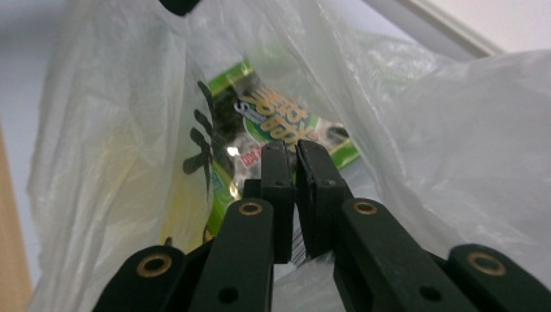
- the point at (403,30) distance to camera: 8.8 inches.
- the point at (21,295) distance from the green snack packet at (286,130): 8.1 inches.
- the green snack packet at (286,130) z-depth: 7.3 inches.
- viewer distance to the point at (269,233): 2.4 inches.
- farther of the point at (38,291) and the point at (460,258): The point at (38,291).
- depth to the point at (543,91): 7.2 inches.
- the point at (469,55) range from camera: 8.1 inches.
